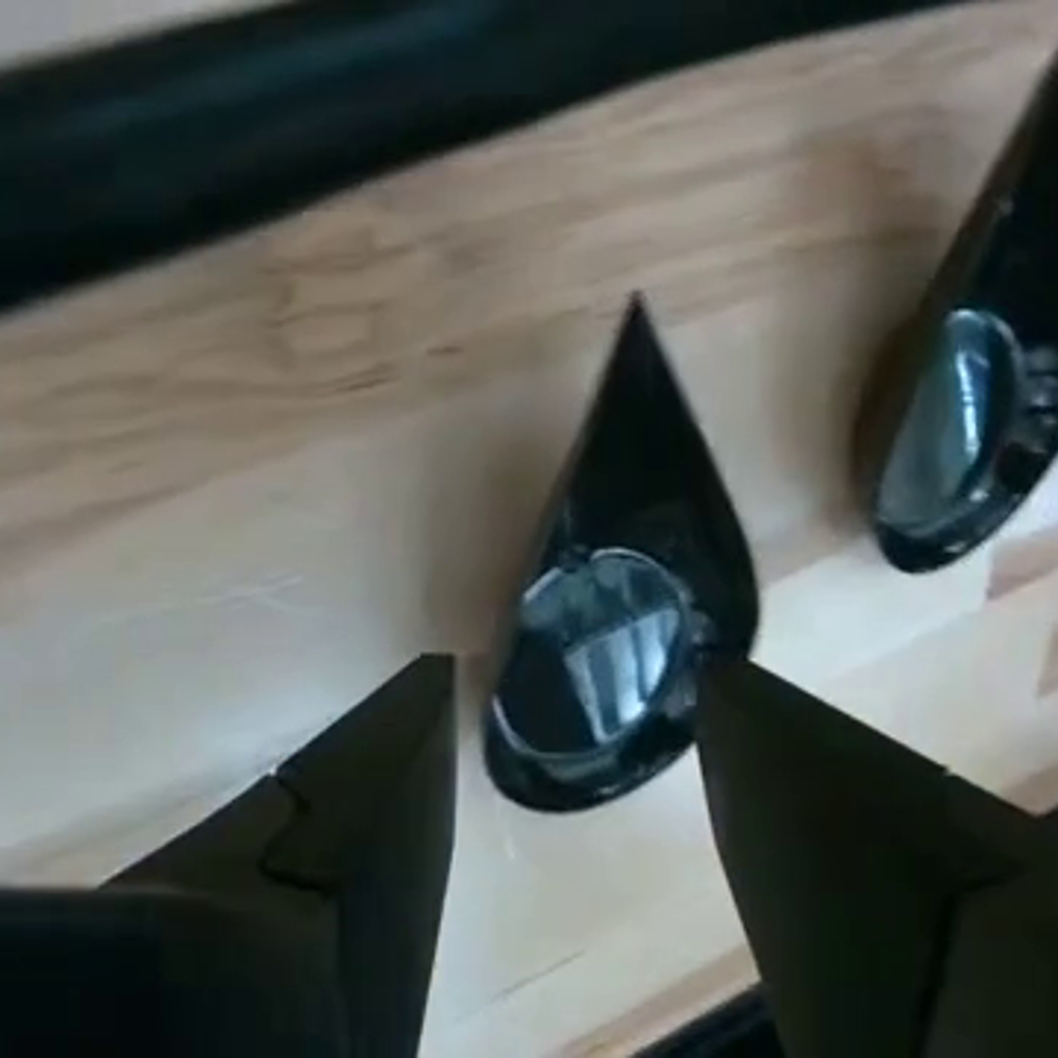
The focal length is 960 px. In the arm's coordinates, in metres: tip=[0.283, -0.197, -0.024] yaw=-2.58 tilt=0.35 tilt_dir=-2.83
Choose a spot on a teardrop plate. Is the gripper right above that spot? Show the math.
Teardrop plate: at (612, 601)
Going straight down, the gripper lands at: (510, 603)
Error right in the image: about 0.016 m
Error up in the image: about -0.003 m
Image right, in the arm's axes = (cos(yaw), sin(yaw)) = (cos(-2.58), sin(-2.58)) = (-0.846, -0.533)
Image up, in the arm's axes = (-sin(yaw), cos(yaw)) = (0.533, -0.846)
Move = error right * image right + error up * image up = 0.016 * (-0.846, -0.533) + (-0.003) * (0.533, -0.846) = (-0.015, -0.006) m
New position = tip + move = (0.283, -0.197) + (-0.015, -0.006) = (0.268, -0.203) m
Distance to move = sqrt((-0.015)^2 + (-0.006)^2) = 0.016 m
Lined up (within 0.02 m)? 0.016 < 0.02, so yes
